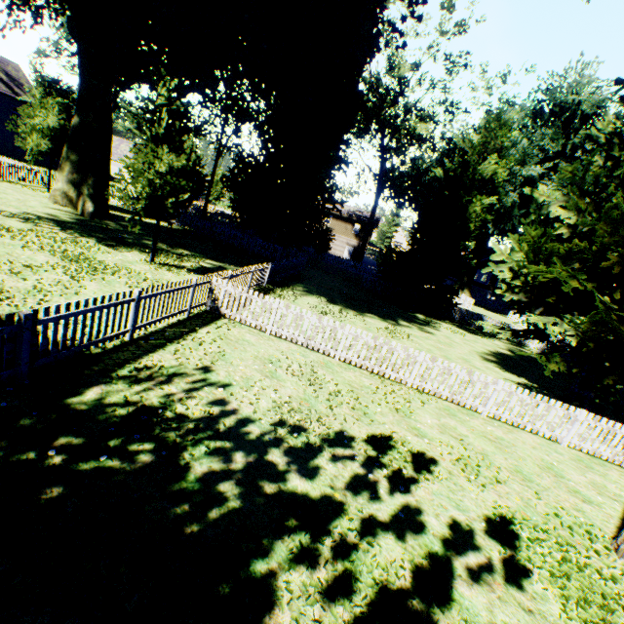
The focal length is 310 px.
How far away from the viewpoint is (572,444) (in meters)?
9.64

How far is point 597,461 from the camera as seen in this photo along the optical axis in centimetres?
945

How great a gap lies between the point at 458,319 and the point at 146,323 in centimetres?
2467

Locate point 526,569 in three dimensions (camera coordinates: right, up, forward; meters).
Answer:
(3.41, -4.09, 4.95)

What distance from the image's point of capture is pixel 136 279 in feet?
39.1

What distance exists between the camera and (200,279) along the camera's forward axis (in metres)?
10.2

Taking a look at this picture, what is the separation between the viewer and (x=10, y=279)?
8734 millimetres

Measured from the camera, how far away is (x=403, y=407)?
29.1ft

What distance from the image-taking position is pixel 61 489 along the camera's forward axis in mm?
3908

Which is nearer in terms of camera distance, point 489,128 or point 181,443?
point 181,443

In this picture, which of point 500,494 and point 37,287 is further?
point 37,287

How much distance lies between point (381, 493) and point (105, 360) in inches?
242

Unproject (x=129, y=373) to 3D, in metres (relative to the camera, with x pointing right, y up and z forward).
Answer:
(-3.79, -1.28, 6.46)

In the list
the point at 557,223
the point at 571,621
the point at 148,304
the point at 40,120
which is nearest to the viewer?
the point at 571,621

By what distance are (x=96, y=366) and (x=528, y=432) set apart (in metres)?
12.2

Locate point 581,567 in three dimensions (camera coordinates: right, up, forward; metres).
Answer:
(4.53, -4.30, 5.24)

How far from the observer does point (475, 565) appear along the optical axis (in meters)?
4.75

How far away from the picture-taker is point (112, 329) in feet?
23.2

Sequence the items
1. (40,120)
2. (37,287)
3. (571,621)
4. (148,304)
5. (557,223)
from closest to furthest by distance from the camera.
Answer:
1. (571,621)
2. (148,304)
3. (37,287)
4. (557,223)
5. (40,120)

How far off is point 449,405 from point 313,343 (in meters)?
4.81

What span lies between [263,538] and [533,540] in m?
4.92

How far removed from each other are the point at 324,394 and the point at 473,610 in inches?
188

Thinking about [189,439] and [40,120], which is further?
[40,120]
